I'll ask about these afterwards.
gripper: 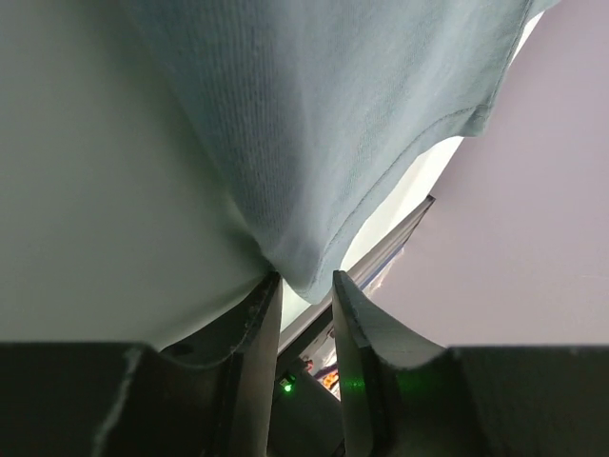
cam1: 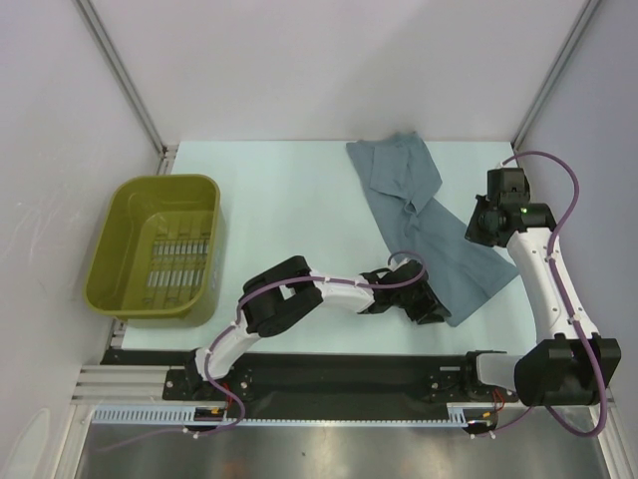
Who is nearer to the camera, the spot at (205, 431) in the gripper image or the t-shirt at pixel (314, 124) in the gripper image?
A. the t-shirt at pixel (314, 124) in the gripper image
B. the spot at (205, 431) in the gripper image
B
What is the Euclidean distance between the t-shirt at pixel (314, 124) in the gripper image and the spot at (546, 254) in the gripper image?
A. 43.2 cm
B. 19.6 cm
A
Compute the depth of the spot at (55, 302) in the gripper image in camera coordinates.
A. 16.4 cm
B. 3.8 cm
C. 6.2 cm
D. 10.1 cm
C
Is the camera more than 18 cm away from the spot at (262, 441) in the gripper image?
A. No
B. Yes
A
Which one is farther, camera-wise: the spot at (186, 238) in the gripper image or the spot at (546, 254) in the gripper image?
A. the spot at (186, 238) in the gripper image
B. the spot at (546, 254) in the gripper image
B
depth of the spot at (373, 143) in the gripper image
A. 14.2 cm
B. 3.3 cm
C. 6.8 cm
A
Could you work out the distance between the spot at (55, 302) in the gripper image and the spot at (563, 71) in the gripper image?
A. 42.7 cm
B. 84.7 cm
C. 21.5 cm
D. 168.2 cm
A
